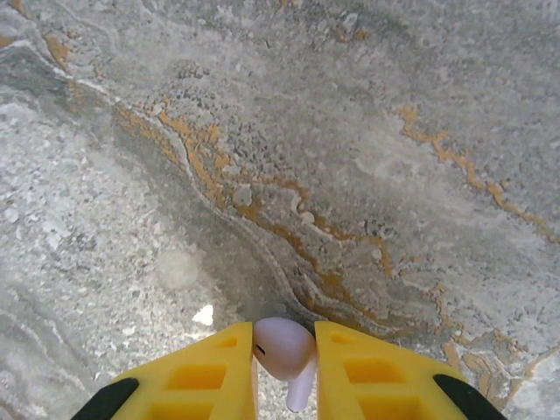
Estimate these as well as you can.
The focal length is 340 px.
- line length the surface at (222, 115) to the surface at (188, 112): 0.8 cm
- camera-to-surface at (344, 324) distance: 9.5 cm
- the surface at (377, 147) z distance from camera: 8.1 cm
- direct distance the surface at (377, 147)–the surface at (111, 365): 10.2 cm
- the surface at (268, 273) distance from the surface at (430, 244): 4.3 cm
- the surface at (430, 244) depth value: 8.7 cm
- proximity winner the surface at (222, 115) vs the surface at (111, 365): the surface at (222, 115)
